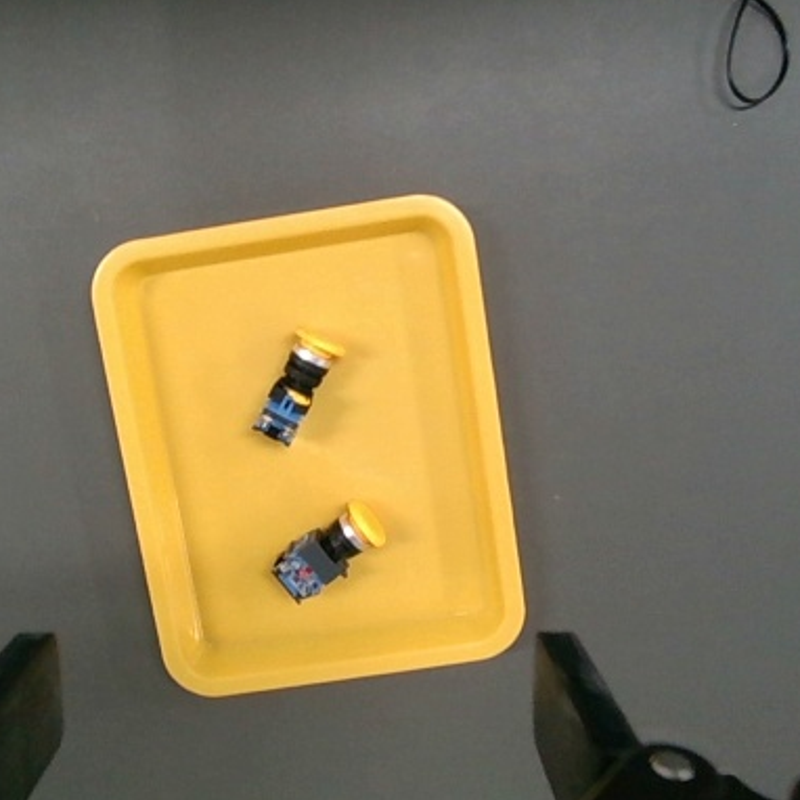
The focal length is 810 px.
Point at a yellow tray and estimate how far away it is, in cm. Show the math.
Pixel: (200, 308)
Endpoints: (275, 219), (346, 676)
Size in pixels = sqrt((346 - 275)^2 + (676 - 219)^2) = 462 px
Physical size ≈ 32.6 cm
Distance = focal length * physical size / size in pixels = 810 * 32.6 / 462 = 57.2 cm
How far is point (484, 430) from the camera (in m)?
0.567
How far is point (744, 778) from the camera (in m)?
0.613
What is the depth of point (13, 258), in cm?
58.6
